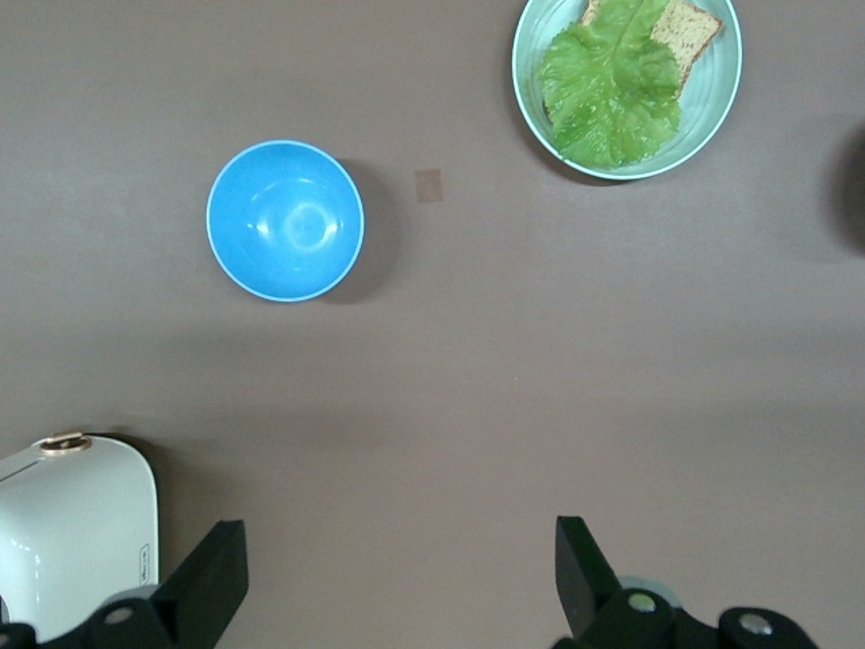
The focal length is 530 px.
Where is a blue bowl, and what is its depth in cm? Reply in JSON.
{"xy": [284, 203], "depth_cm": 47.6}
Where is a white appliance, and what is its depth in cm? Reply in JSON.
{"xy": [79, 526], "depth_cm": 41.6}
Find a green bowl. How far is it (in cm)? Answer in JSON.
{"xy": [707, 98], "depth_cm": 46.7}
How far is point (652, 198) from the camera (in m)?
0.49
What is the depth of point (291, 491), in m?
0.53
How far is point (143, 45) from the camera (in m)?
0.48
